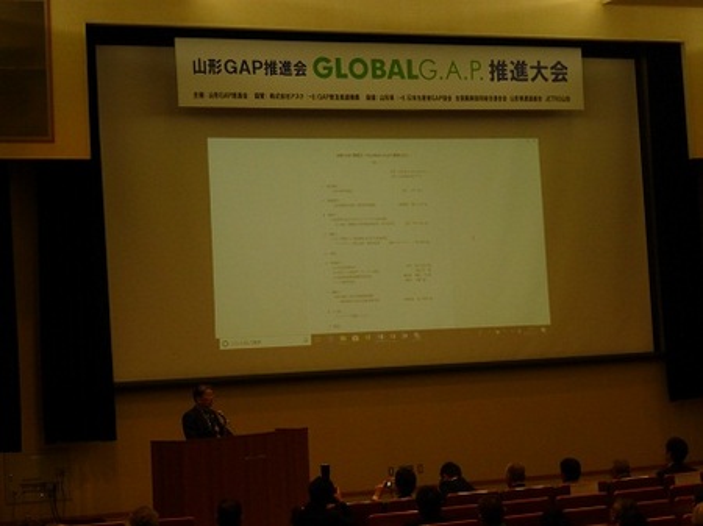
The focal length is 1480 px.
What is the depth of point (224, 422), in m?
13.95
